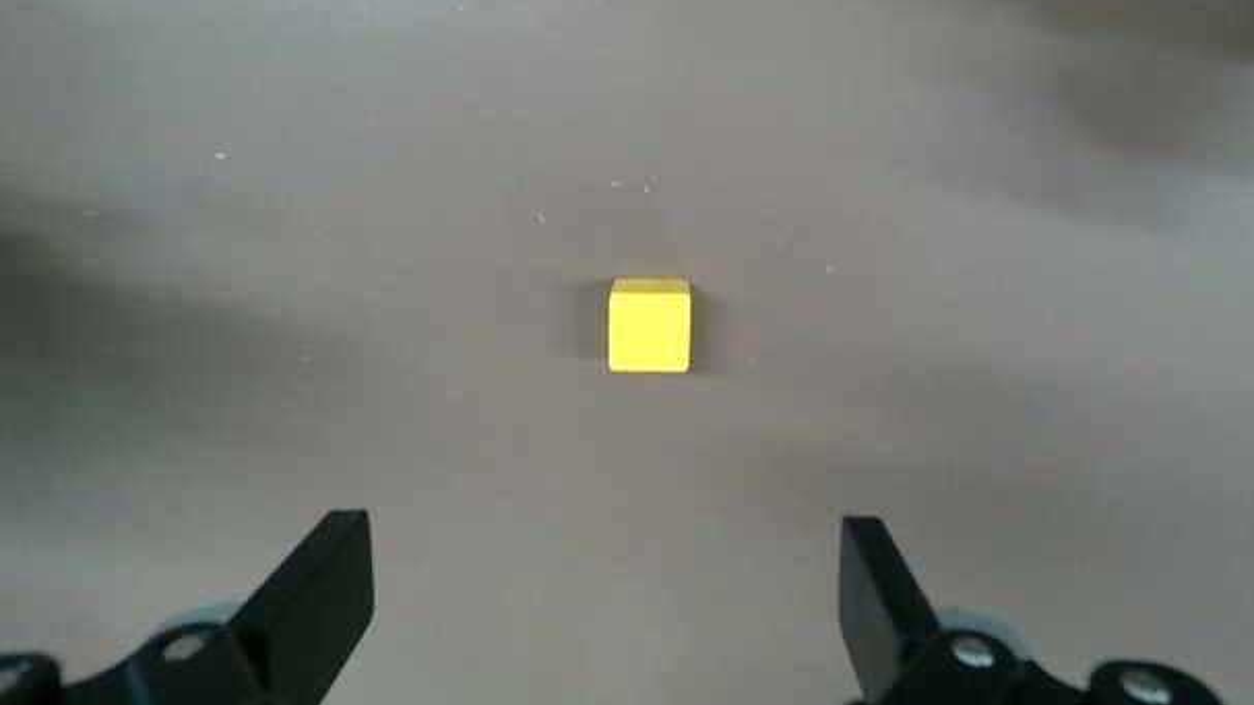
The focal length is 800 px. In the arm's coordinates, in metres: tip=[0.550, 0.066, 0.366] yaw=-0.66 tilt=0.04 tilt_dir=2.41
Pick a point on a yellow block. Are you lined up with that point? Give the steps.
Yellow block: at (649, 325)
Going straight down, the gripper lands at: (668, 272)
Error right in the picture ~ -0.010 m
Error up in the picture ~ -0.024 m
Picture right, in the arm's axes = (cos(yaw), sin(yaw)) = (cos(-0.66), sin(-0.66)) = (0.790, -0.613)
Picture up, in the arm's axes = (-sin(yaw), cos(yaw)) = (0.613, 0.790)
Move = error right * picture right + error up * picture up = -0.010 * (0.790, -0.613) + (-0.024) * (0.613, 0.790) = (-0.023, -0.013) m
New position = tip + move = (0.550, 0.066) + (-0.023, -0.013) = (0.527, 0.053) m
Distance to move = sqrt((-0.023)**2 + (-0.013)**2) = 0.026 m
Lined up (within 0.02 m)? 0.026 >= 0.02, so no
